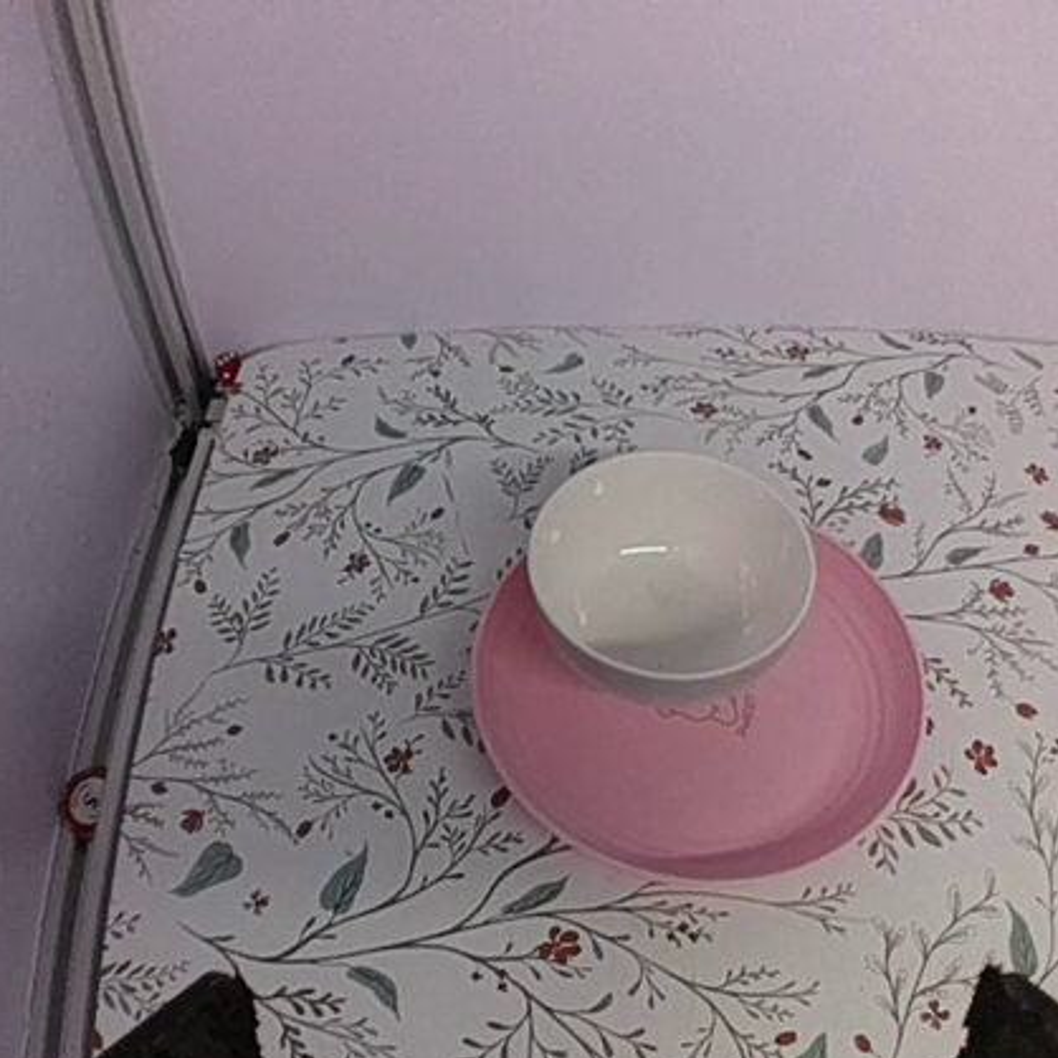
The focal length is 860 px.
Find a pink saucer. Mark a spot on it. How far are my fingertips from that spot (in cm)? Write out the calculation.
Where the fingertips would meet: pixel (611, 1033), depth: about 9.4 cm
Pink saucer: pixel (755, 783), depth: about 35.7 cm
Forward = object depth - fingertip depth = 35.7 - 9.4 = 26.3 cm
Right of the fingertips: about 6.2 cm
Down from the fingertips: about 2.7 cm
Total distance = sqrt(forward^2 + right^2 + down^2) = sqrt(26.3^2 + 6.2^2 + 2.7^2) = 27.2 cm
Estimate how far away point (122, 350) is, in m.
0.458
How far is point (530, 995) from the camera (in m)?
0.304
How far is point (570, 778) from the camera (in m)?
0.351
